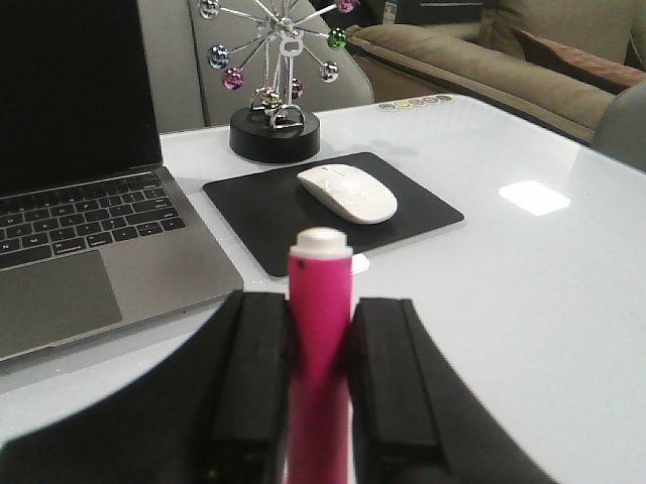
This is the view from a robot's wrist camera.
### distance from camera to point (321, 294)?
0.107 m

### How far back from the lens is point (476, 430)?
0.073 m

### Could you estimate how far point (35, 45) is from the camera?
0.413 m

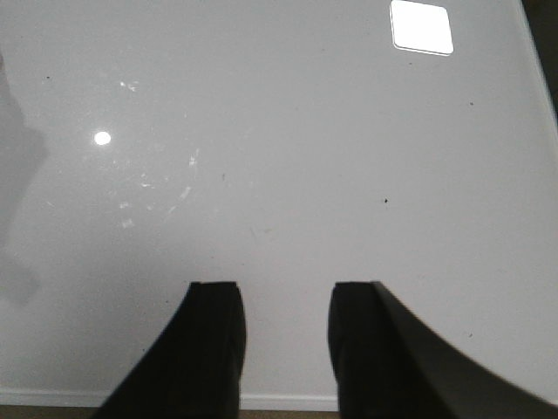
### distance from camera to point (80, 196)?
0.350 m

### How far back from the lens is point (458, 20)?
0.511 m

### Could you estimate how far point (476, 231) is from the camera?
0.397 m

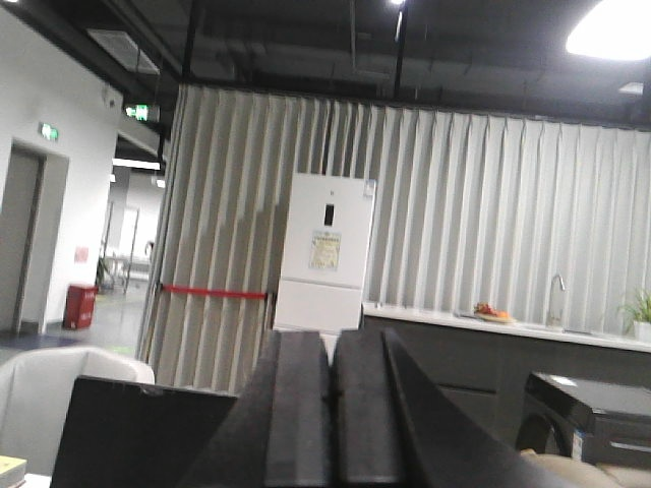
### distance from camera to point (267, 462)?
0.075 m

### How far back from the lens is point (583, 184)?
4.096 m

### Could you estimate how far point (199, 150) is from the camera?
4.429 m

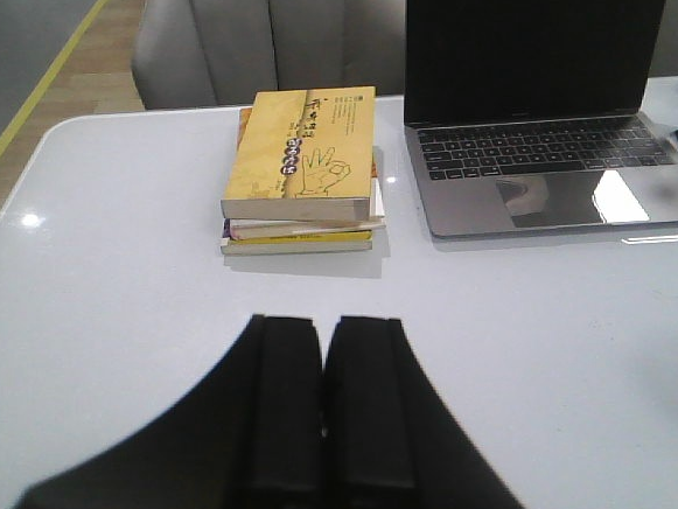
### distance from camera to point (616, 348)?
0.489 m

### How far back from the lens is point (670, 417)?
0.444 m

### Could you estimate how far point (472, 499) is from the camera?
0.070 m

